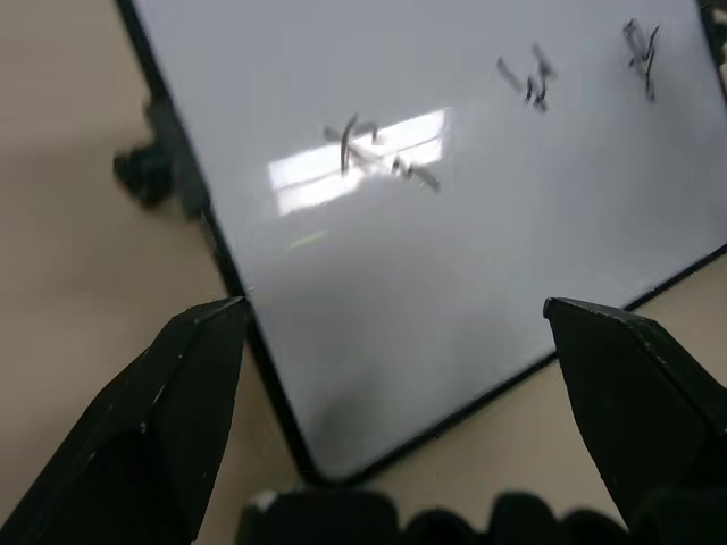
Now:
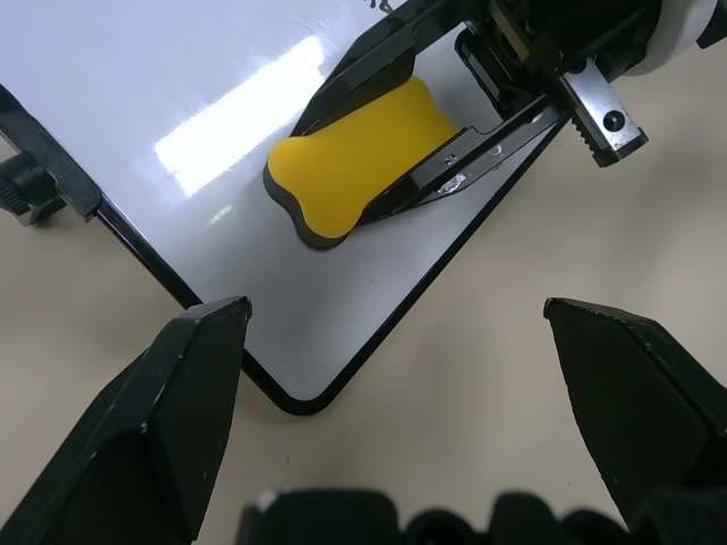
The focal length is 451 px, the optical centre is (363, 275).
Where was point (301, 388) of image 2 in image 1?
[328, 459]
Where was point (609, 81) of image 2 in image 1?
out of view
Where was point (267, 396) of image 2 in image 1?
[290, 454]
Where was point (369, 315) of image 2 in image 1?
[422, 404]
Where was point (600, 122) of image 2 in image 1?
out of view
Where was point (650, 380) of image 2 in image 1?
on the gripper
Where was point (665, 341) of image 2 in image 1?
on the gripper
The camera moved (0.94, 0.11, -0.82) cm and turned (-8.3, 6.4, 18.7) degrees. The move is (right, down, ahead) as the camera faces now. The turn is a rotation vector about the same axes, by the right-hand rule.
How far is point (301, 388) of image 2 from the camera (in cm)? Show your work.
Match in image 1: (328, 459)
Lens distortion: small
With the camera's turn undone = (328, 459) rotated by (8.3, -6.4, -18.7) degrees = (329, 398)
Disparity in x = 329 - 301 = 28 px
Pixels from centre = 329 - 363 = -34 px
Depth = (focal length * move right - pixels from centre * move ahead) / disparity = (451 * 0.94 - (-34) * (-0.82)) / 28 = (423.94 - 27.88) / 28 = 396.06 / 28 = 14.1 cm
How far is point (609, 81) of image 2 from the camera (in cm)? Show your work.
Match in image 1: out of view, so can't triangulate
Depth: about 14.2 cm
